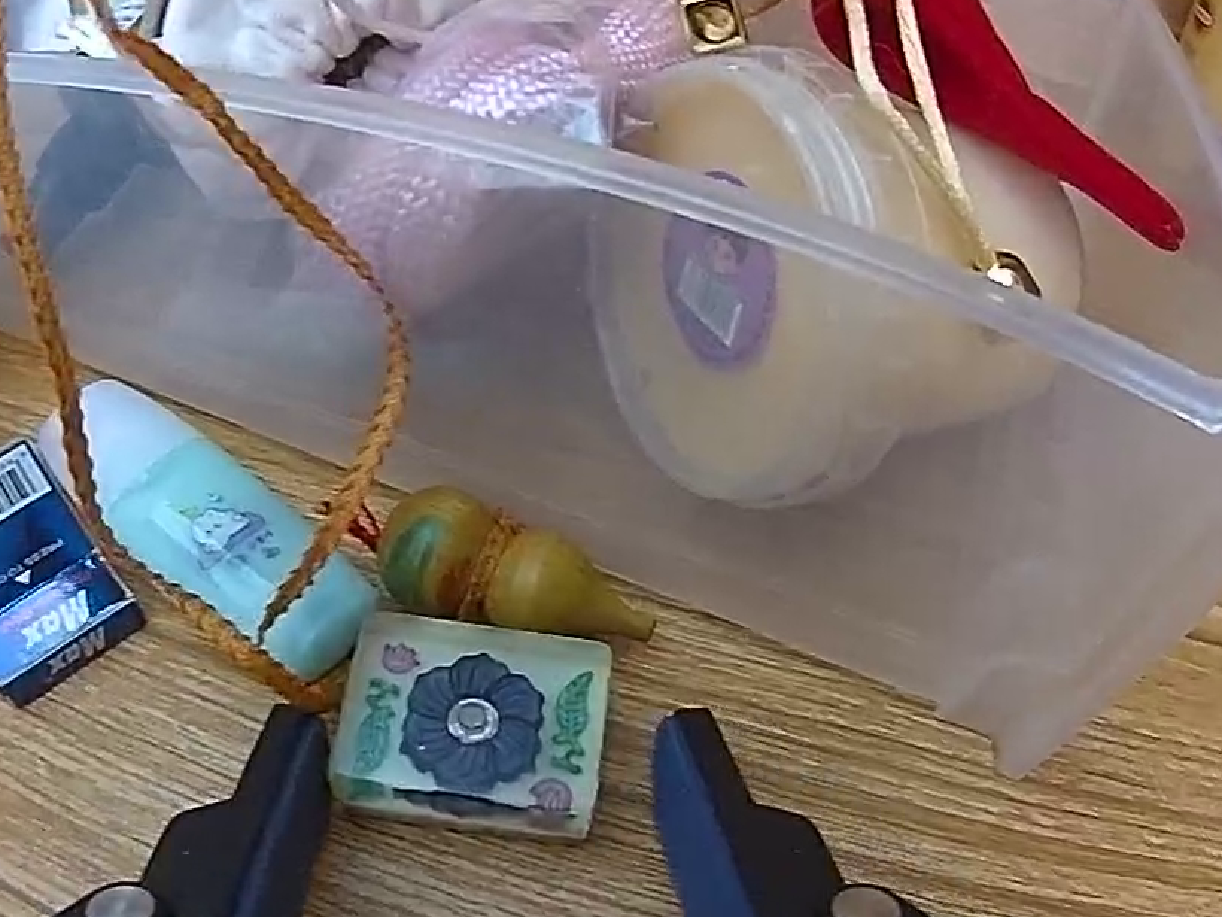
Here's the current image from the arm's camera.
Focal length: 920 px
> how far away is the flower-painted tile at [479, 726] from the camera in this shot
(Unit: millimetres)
118 mm
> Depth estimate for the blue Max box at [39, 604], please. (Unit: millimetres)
136 mm
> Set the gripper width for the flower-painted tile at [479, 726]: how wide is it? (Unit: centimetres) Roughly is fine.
3 cm
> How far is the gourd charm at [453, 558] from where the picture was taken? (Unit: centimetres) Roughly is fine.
13 cm
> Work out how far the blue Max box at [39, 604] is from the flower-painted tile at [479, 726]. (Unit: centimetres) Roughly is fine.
7 cm
